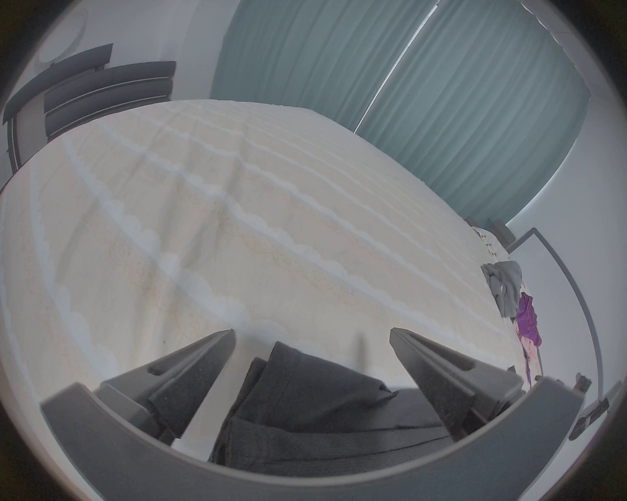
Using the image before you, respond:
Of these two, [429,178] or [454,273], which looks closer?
[454,273]

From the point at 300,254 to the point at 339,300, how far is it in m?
0.051

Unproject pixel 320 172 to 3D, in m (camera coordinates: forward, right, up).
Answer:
(0.272, 0.013, 0.133)

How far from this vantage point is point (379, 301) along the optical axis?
0.154 m

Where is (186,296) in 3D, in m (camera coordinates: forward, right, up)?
(0.088, -0.078, -0.029)

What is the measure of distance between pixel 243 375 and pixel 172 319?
5.2 cm

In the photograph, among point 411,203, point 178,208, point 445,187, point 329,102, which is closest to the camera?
point 178,208

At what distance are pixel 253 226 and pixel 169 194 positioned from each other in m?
0.086

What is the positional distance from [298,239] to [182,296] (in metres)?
0.105

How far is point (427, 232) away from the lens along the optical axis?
1.121 ft

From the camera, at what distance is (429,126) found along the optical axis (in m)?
0.945

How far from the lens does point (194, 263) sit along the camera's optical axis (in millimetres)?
102

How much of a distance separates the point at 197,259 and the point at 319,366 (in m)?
0.107

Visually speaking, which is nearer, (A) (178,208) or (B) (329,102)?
(A) (178,208)

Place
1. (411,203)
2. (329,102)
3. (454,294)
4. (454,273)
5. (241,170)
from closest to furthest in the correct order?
1. (241,170)
2. (454,294)
3. (454,273)
4. (411,203)
5. (329,102)

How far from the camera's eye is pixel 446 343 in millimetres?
155

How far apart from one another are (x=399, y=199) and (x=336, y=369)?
402 millimetres

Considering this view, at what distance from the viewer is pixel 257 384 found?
0.245ft

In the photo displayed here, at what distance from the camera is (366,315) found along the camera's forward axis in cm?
13.8

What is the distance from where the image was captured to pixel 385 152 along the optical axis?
3.927 ft

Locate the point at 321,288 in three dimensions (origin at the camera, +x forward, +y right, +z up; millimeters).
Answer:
(136, 7, -31)

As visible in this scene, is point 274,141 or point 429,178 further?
point 429,178

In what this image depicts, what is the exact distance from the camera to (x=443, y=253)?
31.3cm
